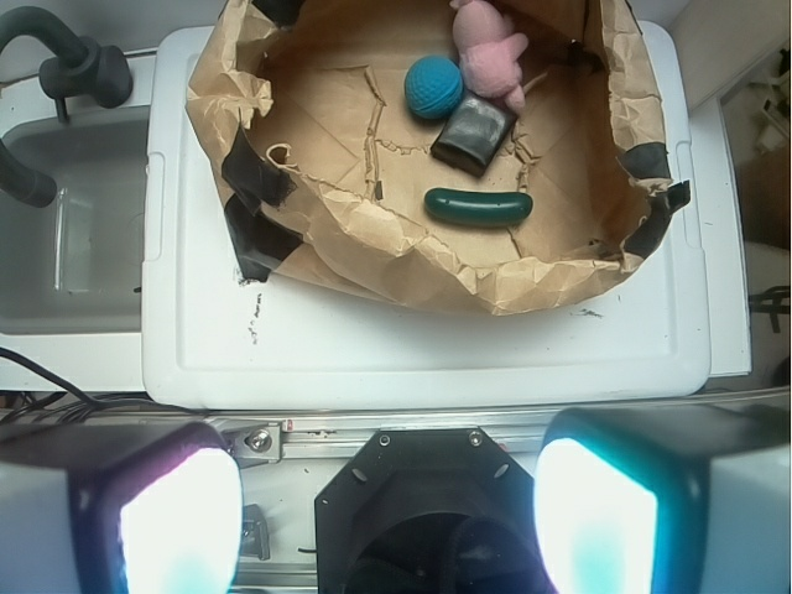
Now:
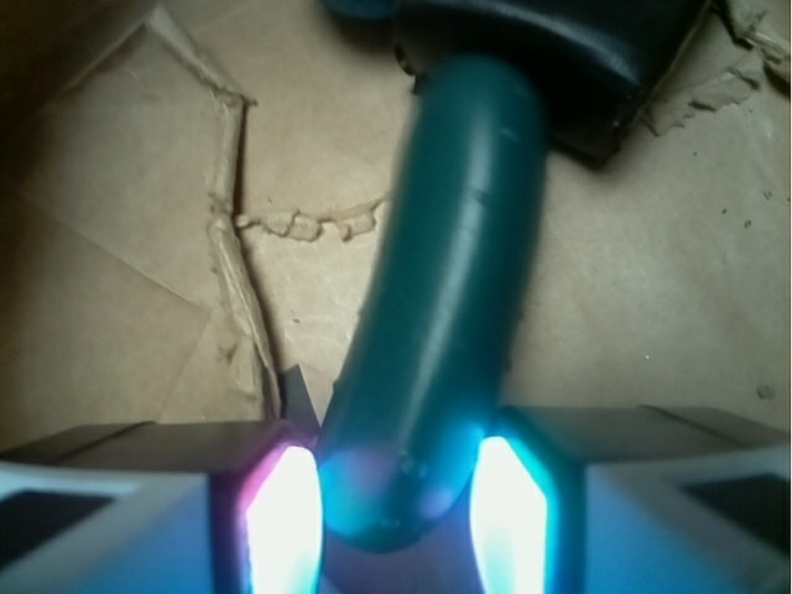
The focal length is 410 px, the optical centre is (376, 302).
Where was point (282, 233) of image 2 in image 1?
[385, 146]
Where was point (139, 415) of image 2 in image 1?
[329, 180]
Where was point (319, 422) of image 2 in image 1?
[383, 196]
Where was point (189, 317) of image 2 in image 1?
[352, 159]
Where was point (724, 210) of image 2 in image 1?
[489, 178]
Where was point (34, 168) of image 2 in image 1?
[296, 88]
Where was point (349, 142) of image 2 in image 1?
[410, 129]
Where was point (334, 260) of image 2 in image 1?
[397, 158]
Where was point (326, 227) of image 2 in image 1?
[397, 149]
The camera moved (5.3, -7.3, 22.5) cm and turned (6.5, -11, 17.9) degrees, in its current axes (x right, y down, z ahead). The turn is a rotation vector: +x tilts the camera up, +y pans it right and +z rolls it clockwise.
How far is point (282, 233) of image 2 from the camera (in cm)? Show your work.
In image 1: (385, 146)
Lens distortion: small
Without the rotation = (385, 146) rotated by (-6.5, 11, -17.9) degrees = (421, 188)
Shift in x = 421 - 282 = 139 px
Pixels from centre = 421 - 376 = 45 px
Depth = (focal length · move right - pixels from centre · move ahead) / shift = (410 · 5.3 - 45 · 22.5) / 139 = (2173 - 1012.5) / 139 = 1160.5 / 139 = 8.3 cm
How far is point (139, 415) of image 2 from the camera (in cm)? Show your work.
In image 1: (329, 180)
Lens distortion: too large to triangulate
Estimated depth ≈ 8.4 cm
